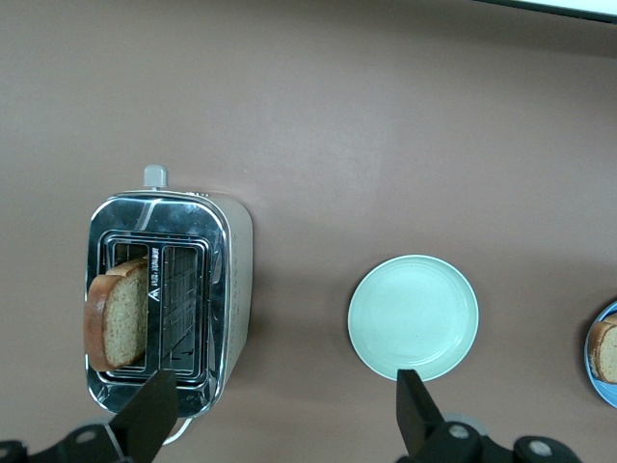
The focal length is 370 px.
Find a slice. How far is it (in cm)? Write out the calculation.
Pixel: (117, 301)
Edge pixels: (115, 267), (115, 368)
Size in pixels = 368 - 267 = 101 px
Real size: about 10.1 cm
Distance from the camera = focal length * real size / size in pixels = 370 * 10.1 / 101 = 37.0 cm
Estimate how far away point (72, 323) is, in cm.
58.3
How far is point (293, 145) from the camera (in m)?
0.56
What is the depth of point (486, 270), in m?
0.58
